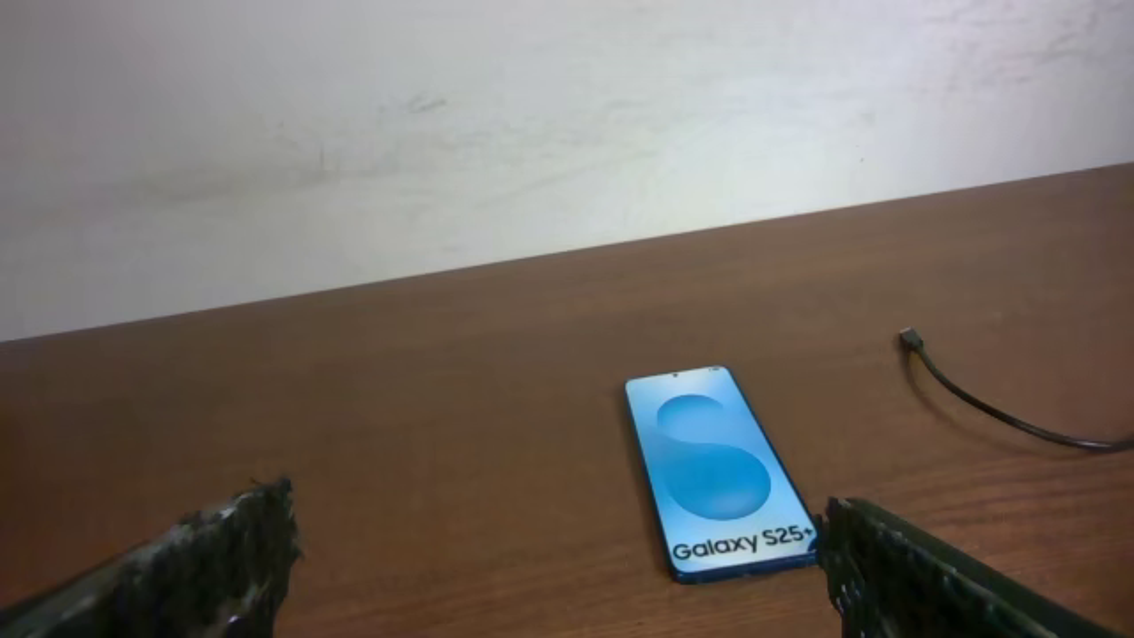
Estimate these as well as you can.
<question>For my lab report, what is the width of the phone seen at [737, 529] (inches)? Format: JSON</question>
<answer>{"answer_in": 2.9}</answer>
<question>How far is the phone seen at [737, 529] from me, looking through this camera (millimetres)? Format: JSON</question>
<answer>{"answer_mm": 290}</answer>
